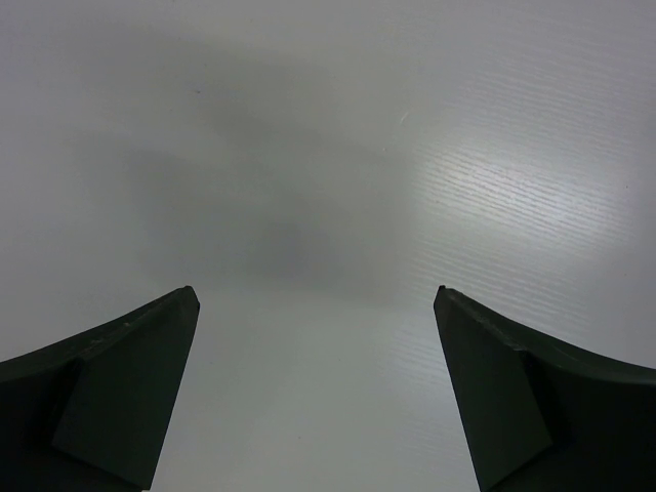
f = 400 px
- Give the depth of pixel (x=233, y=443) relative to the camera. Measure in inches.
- about 11.6 inches
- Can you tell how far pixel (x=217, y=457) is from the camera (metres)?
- about 0.300 metres
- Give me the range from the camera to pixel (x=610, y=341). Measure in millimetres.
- about 250 millimetres
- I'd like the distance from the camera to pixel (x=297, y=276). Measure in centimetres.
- about 26.1 centimetres
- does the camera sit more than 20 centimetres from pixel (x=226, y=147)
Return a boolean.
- true
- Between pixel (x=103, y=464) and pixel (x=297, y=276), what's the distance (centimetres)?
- about 17.8 centimetres
